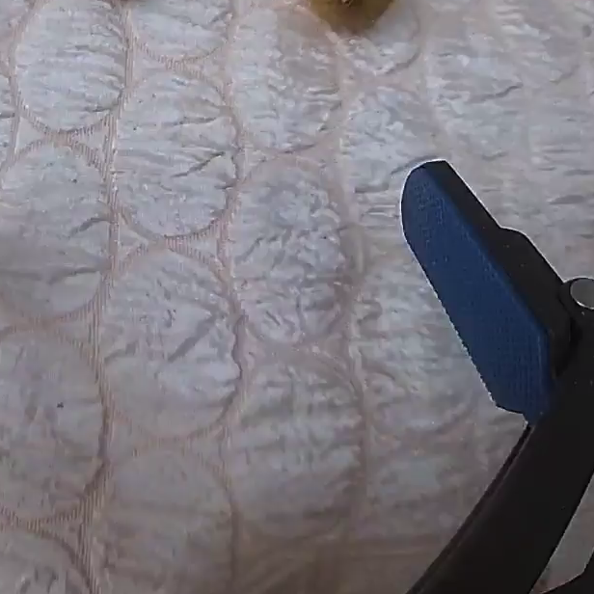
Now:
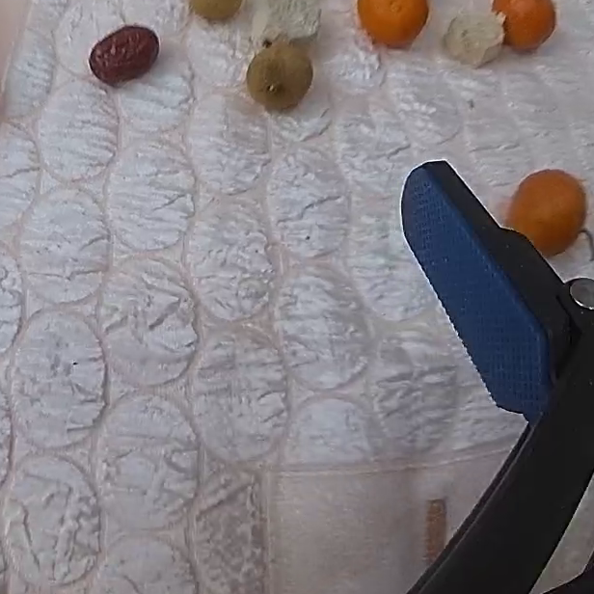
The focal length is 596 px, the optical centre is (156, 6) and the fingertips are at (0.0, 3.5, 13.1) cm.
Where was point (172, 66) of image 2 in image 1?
out of view
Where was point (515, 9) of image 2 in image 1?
out of view
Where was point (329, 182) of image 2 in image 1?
[422, 135]
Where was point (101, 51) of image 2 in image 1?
out of view
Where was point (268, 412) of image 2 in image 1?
[336, 472]
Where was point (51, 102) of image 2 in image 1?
[35, 20]
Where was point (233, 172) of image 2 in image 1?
[291, 119]
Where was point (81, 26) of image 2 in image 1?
out of view
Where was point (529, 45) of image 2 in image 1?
out of view
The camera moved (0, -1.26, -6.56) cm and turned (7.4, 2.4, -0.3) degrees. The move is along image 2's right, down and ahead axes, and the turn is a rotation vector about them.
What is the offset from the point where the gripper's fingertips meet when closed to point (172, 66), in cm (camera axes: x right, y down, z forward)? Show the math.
Same point in image 1: out of view, so can't triangulate
Depth by eye ≈ 24.0 cm
Right of the camera = (x − centre x) × depth ÷ focal length = (172 − 156) × 24.0 ÷ 596 = 0.6 cm
Down from the camera = (y − centre y) × depth ÷ focal length = (66 − 6) × 24.0 ÷ 596 = 2.4 cm
From the fingertips = (right, down, depth) − fingertips = (0.6, 2.4, 24.0) − (0.0, 3.5, 13.1) = (0.6, -1.1, 10.9) cm
Between the fingers? no
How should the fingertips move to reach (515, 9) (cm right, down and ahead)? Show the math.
Same point in image 1: out of view, so can't triangulate
Depth by eye ≈ 23.7 cm
Right of the camera ≈ 16.4 cm
Down from the camera ≈ 0.1 cm
From the fingertips = (right, down, depth) − fingertips = (16.4, 0.1, 23.7) − (0.0, 3.5, 13.1) = (16.4, -3.4, 10.6) cm
Between the fingers? no
